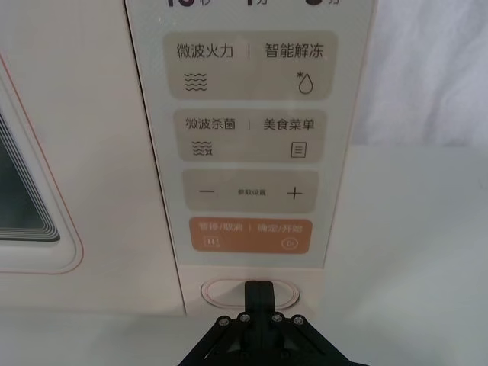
Relative to the camera, the pill-shaped button at <222, 291> sits at a depth of 0.174 m.
Judging from the image, the orange key at <251, 235> is about 0.059 m long.
